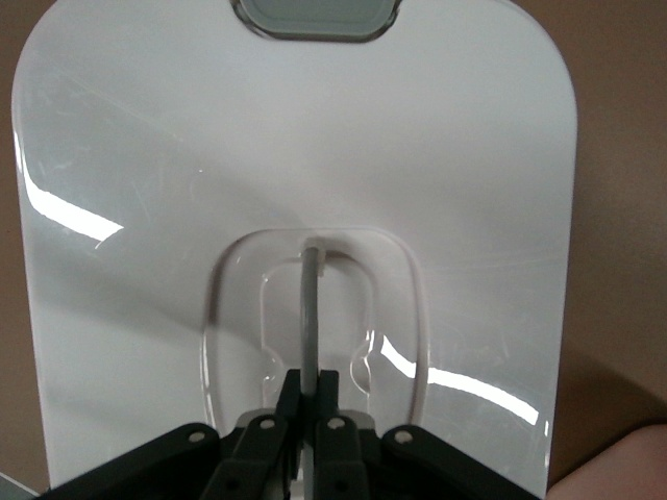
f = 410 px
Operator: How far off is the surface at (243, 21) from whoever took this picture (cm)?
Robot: 17.5
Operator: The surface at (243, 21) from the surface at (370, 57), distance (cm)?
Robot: 5.8
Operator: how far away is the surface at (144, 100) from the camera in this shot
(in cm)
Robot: 17.8
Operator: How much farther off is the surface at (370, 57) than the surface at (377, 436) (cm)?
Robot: 6.3
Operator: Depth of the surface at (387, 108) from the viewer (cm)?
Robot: 18.6
